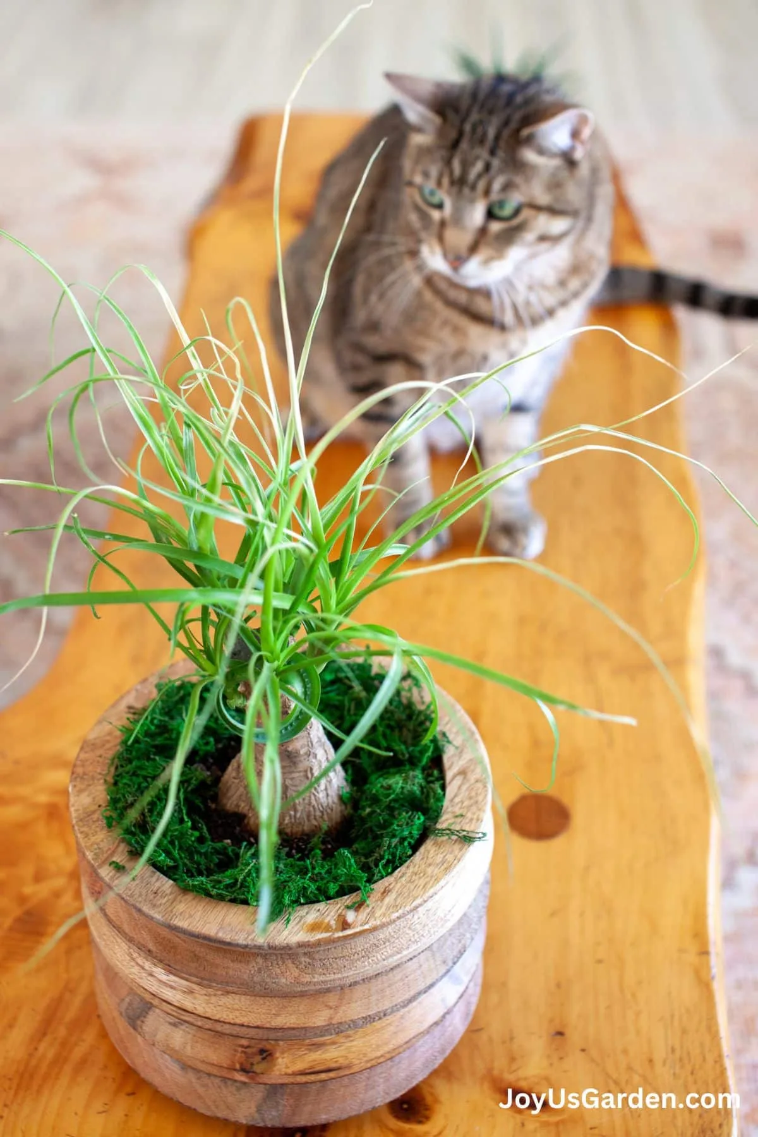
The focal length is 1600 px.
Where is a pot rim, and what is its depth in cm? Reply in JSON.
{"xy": [305, 916], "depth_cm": 70.2}
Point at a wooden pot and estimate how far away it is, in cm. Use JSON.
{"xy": [298, 977], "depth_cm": 69.9}
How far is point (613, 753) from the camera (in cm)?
94.5
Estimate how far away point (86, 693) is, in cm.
96.5
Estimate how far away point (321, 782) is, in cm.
75.3
